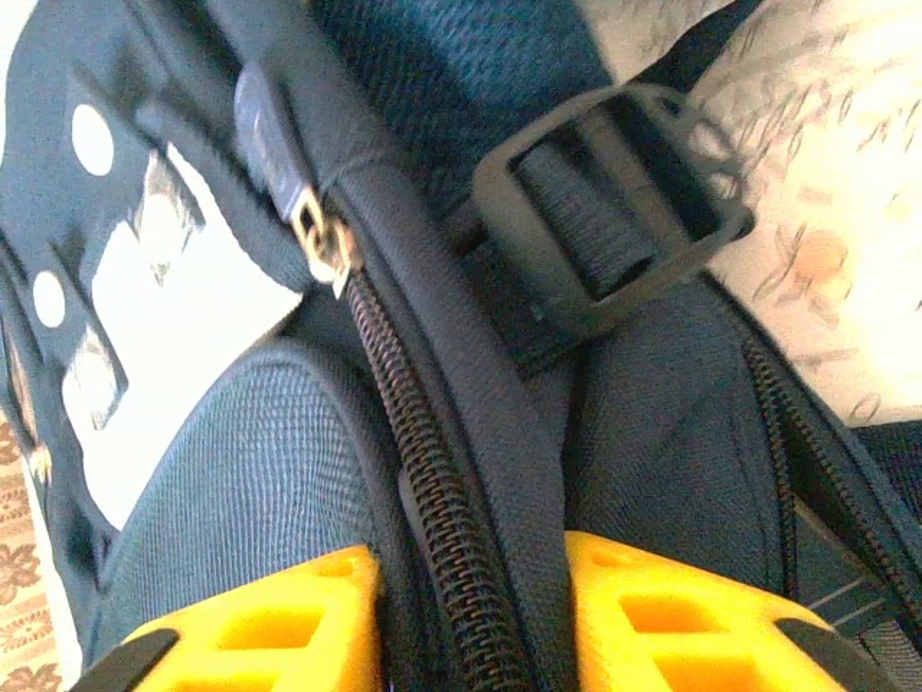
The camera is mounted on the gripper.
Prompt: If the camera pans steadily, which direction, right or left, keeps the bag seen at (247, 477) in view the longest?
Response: Left

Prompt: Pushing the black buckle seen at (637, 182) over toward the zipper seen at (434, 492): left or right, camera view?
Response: Left

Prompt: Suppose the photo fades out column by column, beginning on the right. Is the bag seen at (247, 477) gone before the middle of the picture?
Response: No

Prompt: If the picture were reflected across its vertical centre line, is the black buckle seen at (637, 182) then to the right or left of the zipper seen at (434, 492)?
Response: Left

